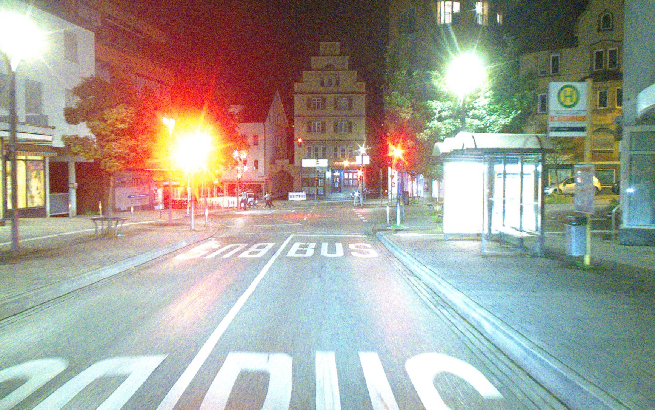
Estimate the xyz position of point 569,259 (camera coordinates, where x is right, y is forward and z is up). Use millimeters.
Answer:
(5035, 12654, -1070)

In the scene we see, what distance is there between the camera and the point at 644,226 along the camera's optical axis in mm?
16058

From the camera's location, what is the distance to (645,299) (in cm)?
798

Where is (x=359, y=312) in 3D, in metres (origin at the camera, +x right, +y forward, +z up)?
(0.42, 7.88, -1.32)

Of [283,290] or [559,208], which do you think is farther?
[559,208]

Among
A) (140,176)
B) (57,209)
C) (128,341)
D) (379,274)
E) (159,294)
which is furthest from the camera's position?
(140,176)

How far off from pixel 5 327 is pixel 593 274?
8.93 m

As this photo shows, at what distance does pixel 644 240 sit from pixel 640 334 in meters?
11.4

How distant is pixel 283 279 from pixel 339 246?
6738mm

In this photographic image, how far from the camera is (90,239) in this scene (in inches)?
747

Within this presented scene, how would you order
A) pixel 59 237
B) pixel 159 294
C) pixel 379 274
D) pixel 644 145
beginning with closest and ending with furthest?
pixel 159 294 < pixel 379 274 < pixel 644 145 < pixel 59 237

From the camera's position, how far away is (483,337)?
262 inches

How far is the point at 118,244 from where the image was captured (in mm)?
16855

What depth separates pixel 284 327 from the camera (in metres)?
6.93

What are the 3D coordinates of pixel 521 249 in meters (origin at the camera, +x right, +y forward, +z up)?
(4.70, 14.74, -1.03)

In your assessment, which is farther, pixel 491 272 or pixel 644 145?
pixel 644 145

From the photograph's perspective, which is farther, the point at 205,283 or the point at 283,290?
the point at 205,283

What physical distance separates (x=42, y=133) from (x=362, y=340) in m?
21.7

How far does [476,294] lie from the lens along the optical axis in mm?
8346

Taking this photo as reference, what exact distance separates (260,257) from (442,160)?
6.65m

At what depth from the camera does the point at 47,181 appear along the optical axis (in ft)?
102

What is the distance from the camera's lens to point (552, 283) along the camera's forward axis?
9324mm

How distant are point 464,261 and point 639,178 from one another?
22.8ft
